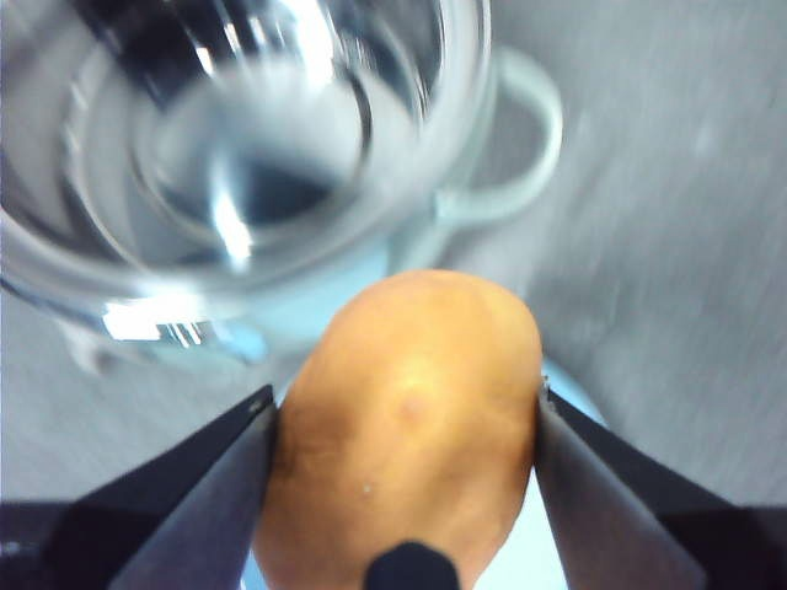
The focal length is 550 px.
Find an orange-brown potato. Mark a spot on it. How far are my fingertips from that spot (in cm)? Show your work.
Where the fingertips would meet: at (402, 400), depth ~ 13.4 cm
Orange-brown potato: at (408, 424), depth ~ 10.2 cm
Ahead = object depth - fingertip depth = 10.2 - 13.4 = -3.2 cm
Right of the fingertips ~ 0.1 cm
Down from the fingertips ~ -0.2 cm
Total distance = sqrt(ahead**2 + right**2 + down**2) = sqrt((-3.2)**2 + 0.1**2 + (-0.2)**2) = 3.2 cm
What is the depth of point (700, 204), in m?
0.33
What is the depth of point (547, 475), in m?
0.11
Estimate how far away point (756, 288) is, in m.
0.32
